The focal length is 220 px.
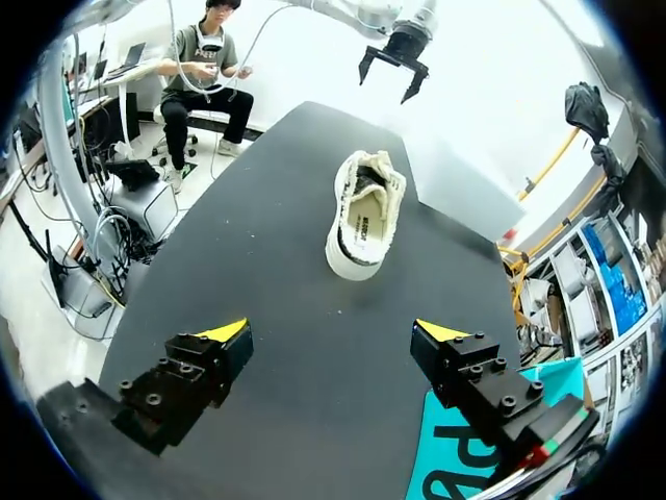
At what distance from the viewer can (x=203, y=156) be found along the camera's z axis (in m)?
1.382

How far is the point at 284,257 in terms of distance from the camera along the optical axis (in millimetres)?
269

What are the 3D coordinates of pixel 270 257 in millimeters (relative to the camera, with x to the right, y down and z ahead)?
(-79, 12, 262)

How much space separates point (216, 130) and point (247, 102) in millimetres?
760

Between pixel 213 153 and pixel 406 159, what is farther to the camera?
pixel 213 153

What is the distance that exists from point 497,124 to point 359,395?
1.872 m

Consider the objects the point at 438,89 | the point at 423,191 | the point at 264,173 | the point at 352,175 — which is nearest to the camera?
the point at 352,175

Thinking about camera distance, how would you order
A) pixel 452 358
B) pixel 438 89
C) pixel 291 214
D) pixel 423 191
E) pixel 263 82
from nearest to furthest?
pixel 452 358 → pixel 291 214 → pixel 423 191 → pixel 438 89 → pixel 263 82

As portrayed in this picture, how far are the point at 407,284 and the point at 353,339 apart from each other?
0.125 meters

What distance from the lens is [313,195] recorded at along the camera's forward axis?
0.355m

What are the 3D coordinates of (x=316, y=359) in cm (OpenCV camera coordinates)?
(-1.8, 11.7, 21.0)

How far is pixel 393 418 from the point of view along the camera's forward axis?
189 millimetres

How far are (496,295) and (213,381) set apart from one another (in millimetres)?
516

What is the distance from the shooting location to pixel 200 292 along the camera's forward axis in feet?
0.678

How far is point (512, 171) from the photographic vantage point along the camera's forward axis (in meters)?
1.319

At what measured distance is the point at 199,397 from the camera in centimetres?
5.4

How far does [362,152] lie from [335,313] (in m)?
0.235

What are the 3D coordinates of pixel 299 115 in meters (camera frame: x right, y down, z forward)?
(-0.101, -0.385, 0.546)

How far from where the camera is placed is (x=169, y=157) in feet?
4.178

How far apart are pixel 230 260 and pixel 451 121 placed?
5.589 feet

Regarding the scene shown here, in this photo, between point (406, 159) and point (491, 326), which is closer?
point (491, 326)

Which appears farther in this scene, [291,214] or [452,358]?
[291,214]

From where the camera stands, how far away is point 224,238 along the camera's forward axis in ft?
0.836
